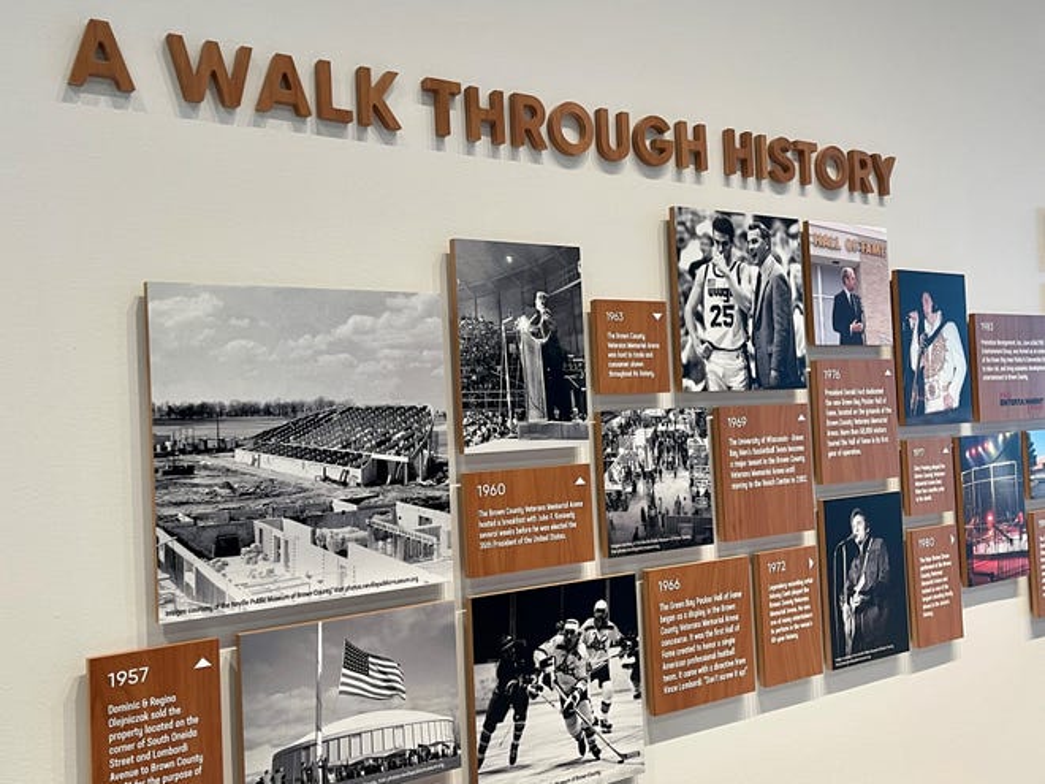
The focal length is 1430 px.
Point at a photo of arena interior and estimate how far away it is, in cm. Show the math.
Position in the image: (520, 344)
Opposite edges: (512, 243), (524, 441)
Size in pixels = √((524 - 512)² + (441 - 243)²) = 198 px
True size ≈ 38.8 cm
Distance = focal length × true size / size in pixels = 1430 × 38.8 / 198 = 280.2 cm
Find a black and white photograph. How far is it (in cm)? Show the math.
Position in the image: (295, 445)
Opposite edges: (288, 604), (298, 290)
Size in pixels = √((298 - 288)² + (604 - 290)²) = 314 px
True size ≈ 55.9 cm
Distance = focal length × true size / size in pixels = 1430 × 55.9 / 314 = 254.6 cm
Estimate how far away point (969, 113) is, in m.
3.640
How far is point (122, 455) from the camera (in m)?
2.443
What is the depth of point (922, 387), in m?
3.441
